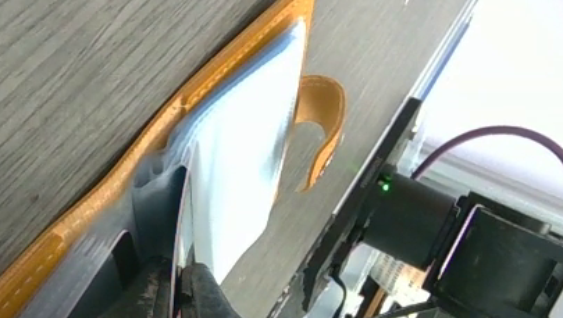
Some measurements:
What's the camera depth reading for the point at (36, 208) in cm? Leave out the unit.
10.3
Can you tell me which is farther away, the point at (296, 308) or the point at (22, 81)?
point at (296, 308)
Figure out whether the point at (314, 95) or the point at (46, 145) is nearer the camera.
point at (46, 145)
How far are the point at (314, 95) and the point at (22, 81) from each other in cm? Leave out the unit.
12.9
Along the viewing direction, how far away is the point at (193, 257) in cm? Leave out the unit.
16.8
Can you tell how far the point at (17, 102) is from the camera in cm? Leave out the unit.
8.8
